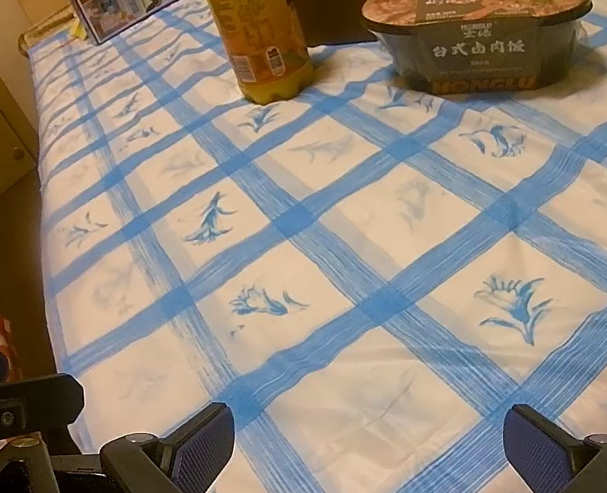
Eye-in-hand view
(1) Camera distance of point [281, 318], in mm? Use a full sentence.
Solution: The depth of point [281, 318] is 340 mm.
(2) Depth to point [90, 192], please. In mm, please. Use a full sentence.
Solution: The distance between the lens and point [90, 192] is 556 mm.
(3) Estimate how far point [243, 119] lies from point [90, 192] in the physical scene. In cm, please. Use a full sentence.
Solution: A straight line from point [90, 192] to point [243, 119] would be 19 cm long.
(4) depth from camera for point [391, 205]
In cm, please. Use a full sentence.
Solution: Looking through the camera, point [391, 205] is about 38 cm away.
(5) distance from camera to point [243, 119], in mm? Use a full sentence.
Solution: Seen from the camera, point [243, 119] lies at a depth of 553 mm.
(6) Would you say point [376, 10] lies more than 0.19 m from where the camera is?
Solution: Yes
